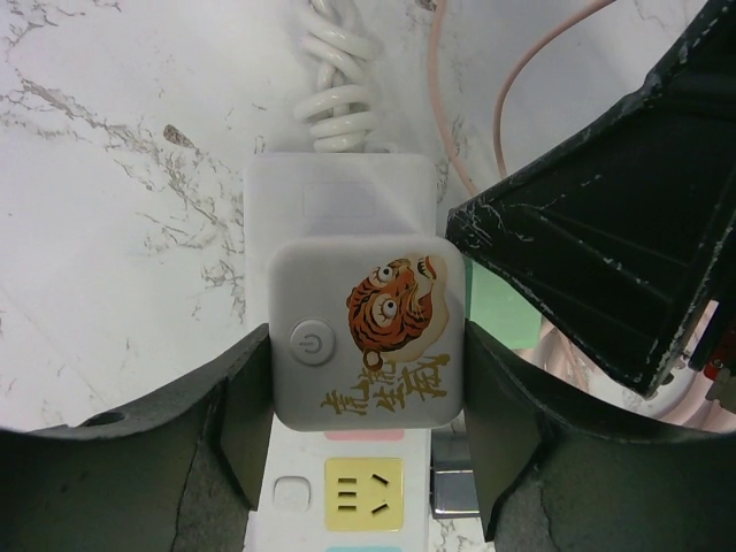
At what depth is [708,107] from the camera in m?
0.087

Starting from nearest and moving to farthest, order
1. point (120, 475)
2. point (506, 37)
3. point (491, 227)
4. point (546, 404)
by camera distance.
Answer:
point (120, 475) < point (546, 404) < point (491, 227) < point (506, 37)

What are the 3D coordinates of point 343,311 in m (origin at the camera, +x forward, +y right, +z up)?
(0.126, -0.009, -0.009)

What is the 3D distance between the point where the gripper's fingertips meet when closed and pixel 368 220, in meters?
0.053

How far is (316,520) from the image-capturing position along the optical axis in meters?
0.193

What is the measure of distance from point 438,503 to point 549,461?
5.46 inches

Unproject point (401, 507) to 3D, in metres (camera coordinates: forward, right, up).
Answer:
(0.193, 0.012, -0.099)

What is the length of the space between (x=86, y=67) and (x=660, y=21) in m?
0.265

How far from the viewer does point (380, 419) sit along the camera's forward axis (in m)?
0.128

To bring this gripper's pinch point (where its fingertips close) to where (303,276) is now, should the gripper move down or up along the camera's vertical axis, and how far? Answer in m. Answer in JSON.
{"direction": "up", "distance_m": 0.019}

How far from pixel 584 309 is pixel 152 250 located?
186 mm

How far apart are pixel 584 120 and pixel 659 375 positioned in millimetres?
151

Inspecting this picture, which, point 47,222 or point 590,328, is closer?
point 590,328

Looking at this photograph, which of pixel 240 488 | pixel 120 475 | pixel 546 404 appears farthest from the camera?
pixel 240 488

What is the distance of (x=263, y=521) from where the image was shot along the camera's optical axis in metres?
0.192

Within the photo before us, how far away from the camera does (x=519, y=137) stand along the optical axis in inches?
8.29

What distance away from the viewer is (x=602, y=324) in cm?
11.4

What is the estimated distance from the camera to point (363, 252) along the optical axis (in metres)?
0.126

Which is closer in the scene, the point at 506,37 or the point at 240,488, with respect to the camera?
the point at 240,488

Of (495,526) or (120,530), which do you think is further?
(495,526)

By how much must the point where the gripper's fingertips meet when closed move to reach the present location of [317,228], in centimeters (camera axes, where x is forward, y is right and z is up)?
(3.2, -2.1, 3.9)

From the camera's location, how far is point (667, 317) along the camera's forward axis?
101 millimetres

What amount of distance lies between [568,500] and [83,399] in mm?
227

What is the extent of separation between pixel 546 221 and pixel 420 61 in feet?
0.394

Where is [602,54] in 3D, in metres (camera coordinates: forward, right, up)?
(0.208, 0.106, 0.104)

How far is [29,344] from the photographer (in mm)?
213

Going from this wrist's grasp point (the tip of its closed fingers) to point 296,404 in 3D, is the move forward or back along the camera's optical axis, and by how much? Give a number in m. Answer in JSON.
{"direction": "back", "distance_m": 0.022}
